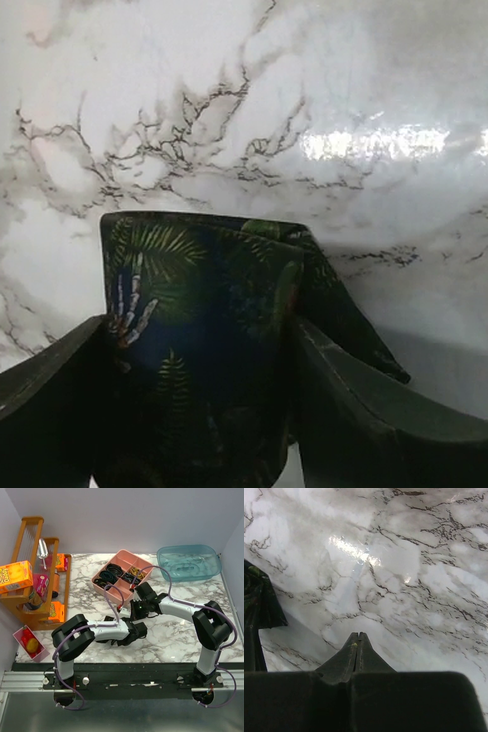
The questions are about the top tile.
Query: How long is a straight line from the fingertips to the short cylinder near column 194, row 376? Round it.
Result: 3 centimeters.
